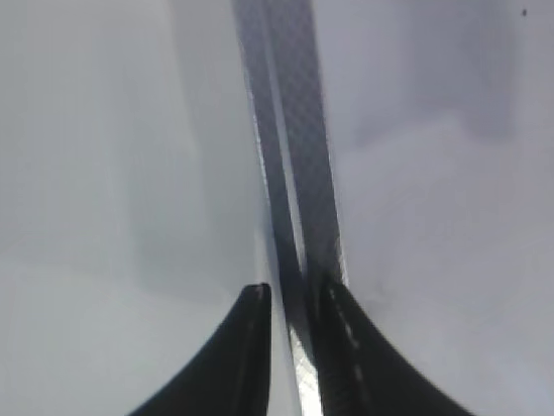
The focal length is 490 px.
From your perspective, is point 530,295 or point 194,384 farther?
point 530,295

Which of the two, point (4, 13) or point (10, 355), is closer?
point (4, 13)

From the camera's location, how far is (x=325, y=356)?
0.342ft

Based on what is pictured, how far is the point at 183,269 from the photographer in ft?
0.442

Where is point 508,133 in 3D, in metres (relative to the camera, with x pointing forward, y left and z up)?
(0.120, -0.056, 0.018)

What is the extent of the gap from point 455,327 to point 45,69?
0.404 feet

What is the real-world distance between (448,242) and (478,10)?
0.184ft

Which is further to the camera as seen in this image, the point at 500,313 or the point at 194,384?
the point at 500,313

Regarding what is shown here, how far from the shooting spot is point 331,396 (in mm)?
98

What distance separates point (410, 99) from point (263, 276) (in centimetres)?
6.0

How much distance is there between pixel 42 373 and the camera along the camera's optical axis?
5.59 inches

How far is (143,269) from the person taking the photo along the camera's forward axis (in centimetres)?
13.5

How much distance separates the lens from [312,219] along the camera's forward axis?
0.117 m

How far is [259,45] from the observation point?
4.44 inches

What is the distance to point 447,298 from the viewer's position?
13.0 cm

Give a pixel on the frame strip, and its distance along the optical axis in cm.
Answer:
(287, 115), 11.4 cm

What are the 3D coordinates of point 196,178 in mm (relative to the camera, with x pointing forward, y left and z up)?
(129, 21, 8)

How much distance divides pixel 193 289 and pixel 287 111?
0.182 feet
